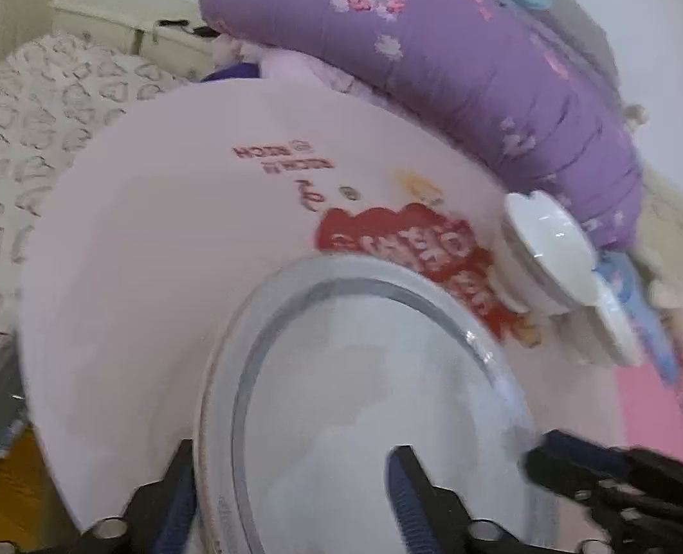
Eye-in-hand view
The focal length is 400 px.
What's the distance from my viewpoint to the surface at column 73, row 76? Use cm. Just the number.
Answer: 105.8
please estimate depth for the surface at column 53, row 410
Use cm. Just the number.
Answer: 14.8
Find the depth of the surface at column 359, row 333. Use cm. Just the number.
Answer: 18.2
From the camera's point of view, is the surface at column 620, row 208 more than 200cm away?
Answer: no
